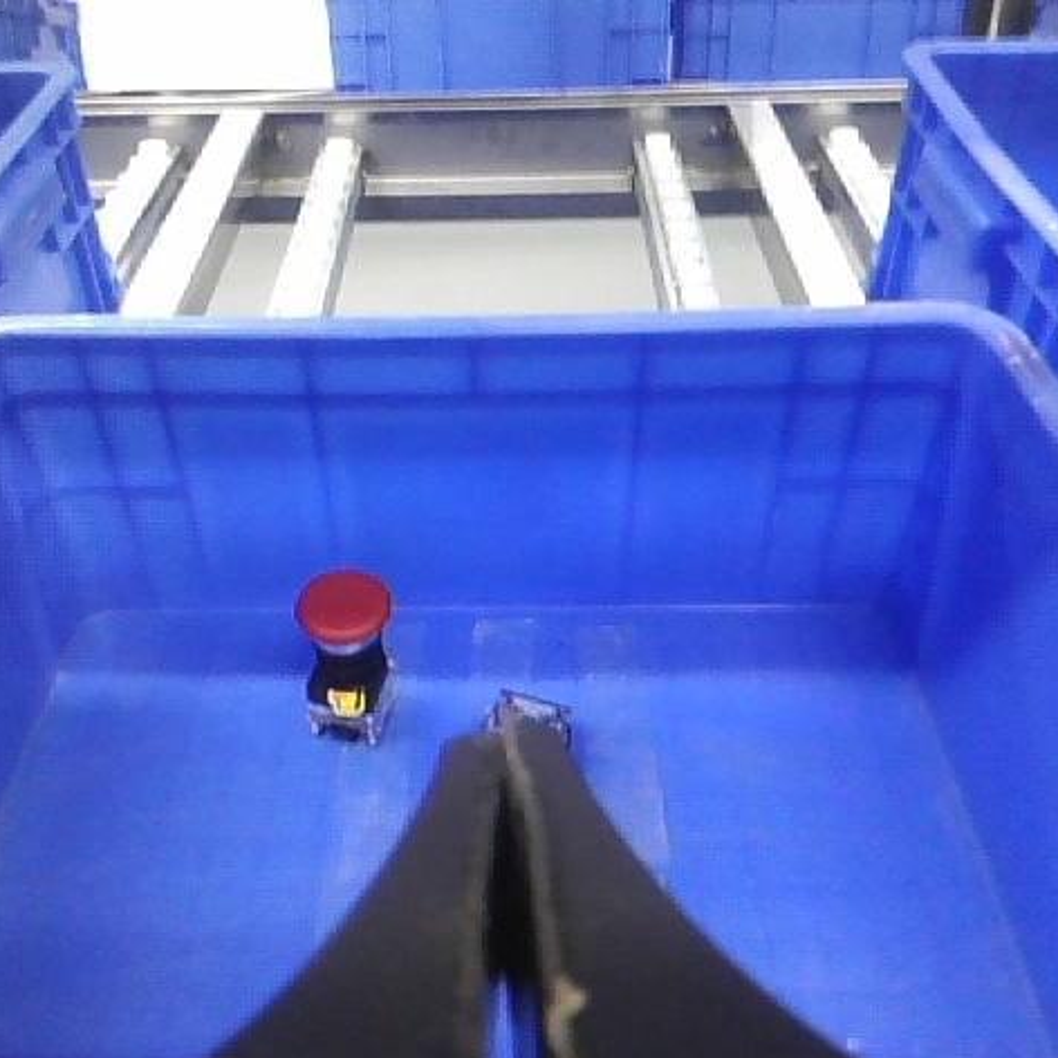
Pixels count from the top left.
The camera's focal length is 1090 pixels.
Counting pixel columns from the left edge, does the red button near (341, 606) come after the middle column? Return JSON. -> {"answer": "no"}
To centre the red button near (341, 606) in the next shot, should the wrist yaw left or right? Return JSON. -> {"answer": "left"}
